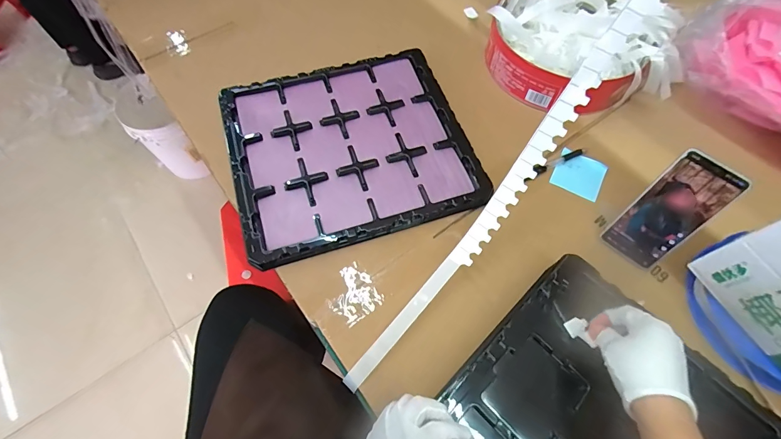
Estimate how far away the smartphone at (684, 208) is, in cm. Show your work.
Opposite edges: (626, 257), (722, 165)
Actual size across the line of sight ≈ 17.7 cm
Apparent size = √((722 − 626)² + (257 − 165)²) = 133 px
Focal length ≈ 370 px
Depth = focal length × actual size ÷ apparent size = 370 × 17.7 ÷ 133 = 49.2 cm
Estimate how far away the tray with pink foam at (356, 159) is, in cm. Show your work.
Opposite edges: (233, 185), (466, 135)
Actual size across the line of sight ≈ 39.2 cm
Apparent size = √((466 − 233)² + (185 − 135)²) = 238 px
Depth = focal length × actual size ÷ apparent size = 370 × 39.2 ÷ 238 = 60.9 cm
